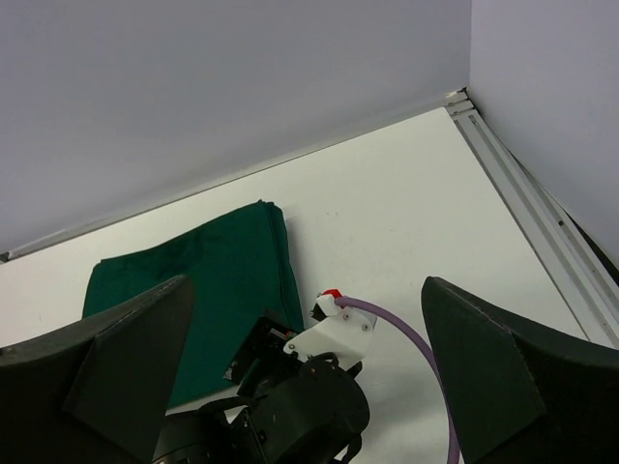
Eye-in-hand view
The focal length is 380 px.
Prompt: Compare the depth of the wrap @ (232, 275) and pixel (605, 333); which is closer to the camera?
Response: pixel (605, 333)

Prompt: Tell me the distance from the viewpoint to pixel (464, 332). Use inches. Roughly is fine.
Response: 4

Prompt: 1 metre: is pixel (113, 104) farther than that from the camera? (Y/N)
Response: N

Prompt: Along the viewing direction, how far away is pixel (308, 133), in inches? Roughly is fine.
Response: 31

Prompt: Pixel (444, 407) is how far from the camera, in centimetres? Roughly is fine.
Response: 47

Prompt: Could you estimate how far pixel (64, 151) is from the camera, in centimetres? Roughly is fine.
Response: 73

